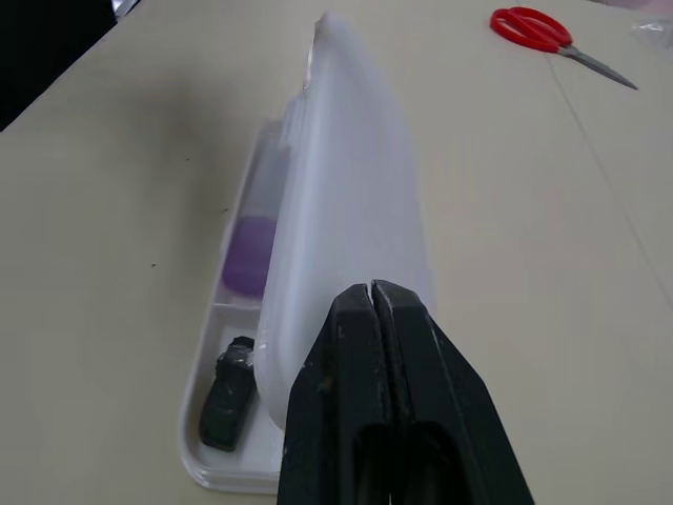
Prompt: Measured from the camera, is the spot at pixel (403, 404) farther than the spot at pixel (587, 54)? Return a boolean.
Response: false

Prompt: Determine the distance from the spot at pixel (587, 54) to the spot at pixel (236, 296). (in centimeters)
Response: 50.8 centimetres

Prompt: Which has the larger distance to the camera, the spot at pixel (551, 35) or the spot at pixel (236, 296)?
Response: the spot at pixel (551, 35)

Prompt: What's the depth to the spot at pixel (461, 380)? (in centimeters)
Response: 6.4 centimetres

